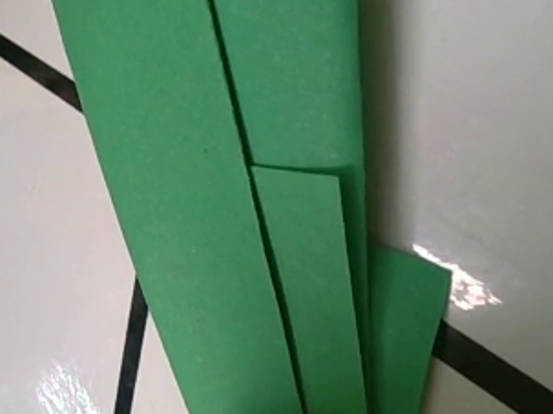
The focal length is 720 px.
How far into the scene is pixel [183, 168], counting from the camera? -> Roughly 8.5 cm
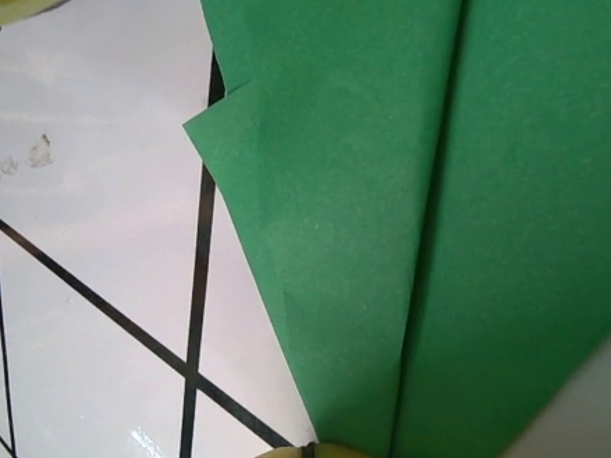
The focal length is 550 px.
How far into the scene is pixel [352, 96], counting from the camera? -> Roughly 7.4 cm
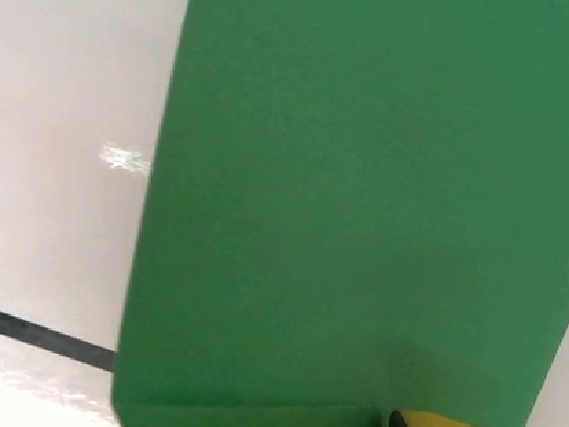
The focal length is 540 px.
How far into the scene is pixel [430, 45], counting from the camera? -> Roughly 10.4 cm
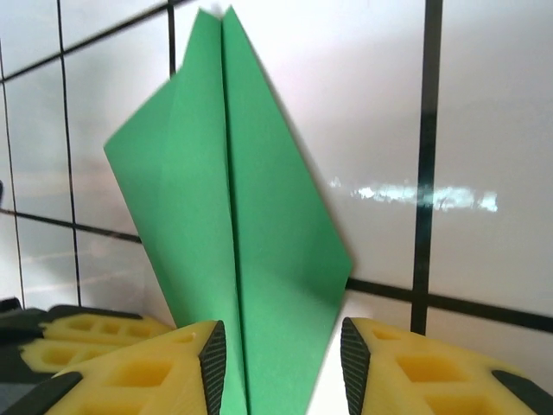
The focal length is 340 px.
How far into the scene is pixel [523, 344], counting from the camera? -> Roughly 7.8 cm
